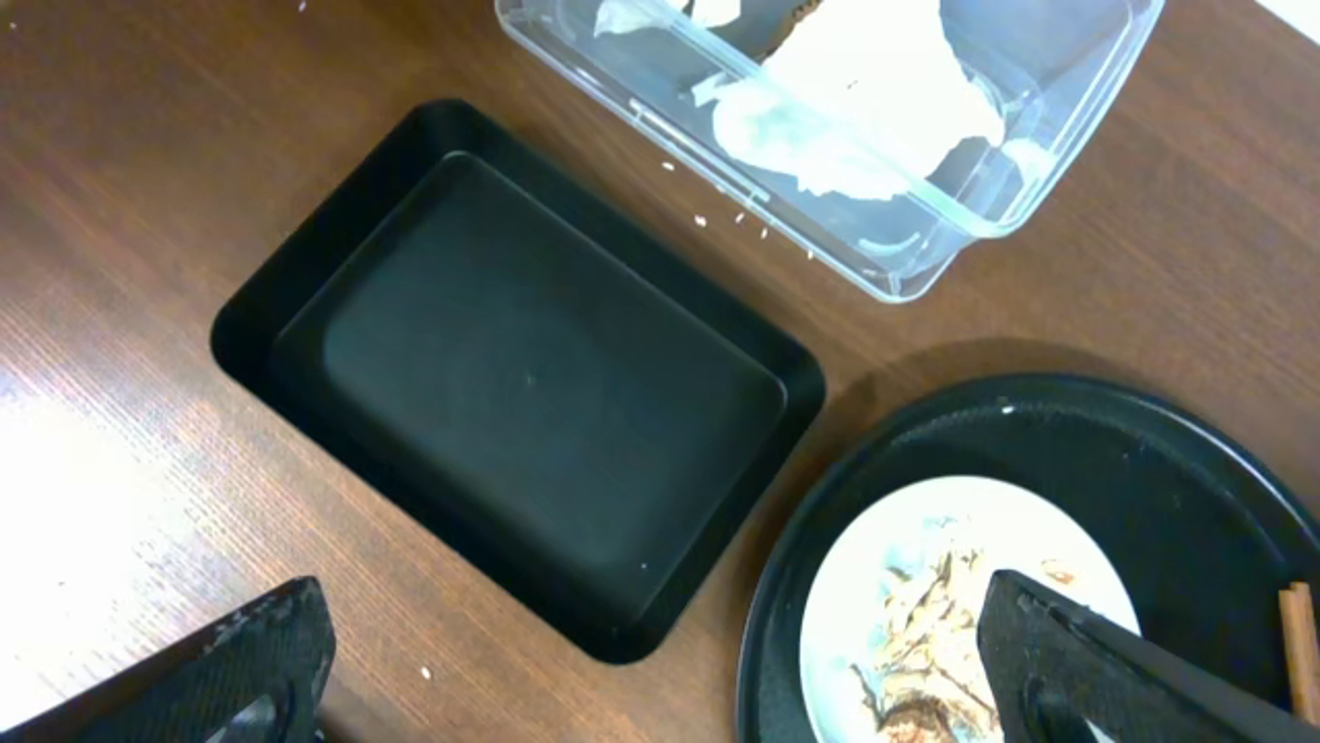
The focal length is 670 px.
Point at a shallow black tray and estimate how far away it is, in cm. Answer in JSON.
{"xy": [469, 329], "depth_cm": 37.8}
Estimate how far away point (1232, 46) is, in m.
0.472
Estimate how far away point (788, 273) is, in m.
0.404
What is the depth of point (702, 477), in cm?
37.2
